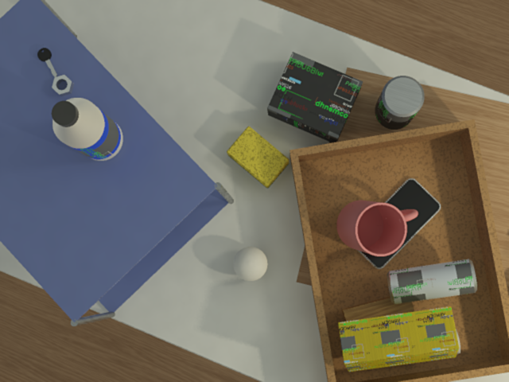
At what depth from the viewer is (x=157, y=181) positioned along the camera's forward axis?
117.2 cm

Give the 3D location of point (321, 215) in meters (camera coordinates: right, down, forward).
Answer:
(0.113, 0.041, 1.392)

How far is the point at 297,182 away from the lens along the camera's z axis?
132.8 centimetres

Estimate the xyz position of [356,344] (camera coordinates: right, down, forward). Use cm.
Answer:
(15.2, 22.9, 123.2)

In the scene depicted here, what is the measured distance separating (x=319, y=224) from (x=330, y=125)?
0.553ft

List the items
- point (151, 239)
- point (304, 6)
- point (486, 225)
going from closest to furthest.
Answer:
point (151, 239) → point (486, 225) → point (304, 6)

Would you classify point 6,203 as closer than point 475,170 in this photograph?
Yes

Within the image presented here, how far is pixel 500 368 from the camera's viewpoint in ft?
4.210

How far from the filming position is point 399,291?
50.83 inches

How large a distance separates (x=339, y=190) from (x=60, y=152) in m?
0.474

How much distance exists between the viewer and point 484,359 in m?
1.356

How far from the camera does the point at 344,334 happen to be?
4.067 feet

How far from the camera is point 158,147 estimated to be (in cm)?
117.7

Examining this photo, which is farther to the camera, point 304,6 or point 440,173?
point 304,6

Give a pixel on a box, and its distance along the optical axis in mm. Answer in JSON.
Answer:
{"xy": [314, 98], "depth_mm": 1356}

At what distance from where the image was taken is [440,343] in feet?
3.974

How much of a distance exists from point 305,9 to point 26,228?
54.17 inches

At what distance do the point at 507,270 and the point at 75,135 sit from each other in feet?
2.483

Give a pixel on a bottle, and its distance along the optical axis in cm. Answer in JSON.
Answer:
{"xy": [87, 129], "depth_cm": 102.8}
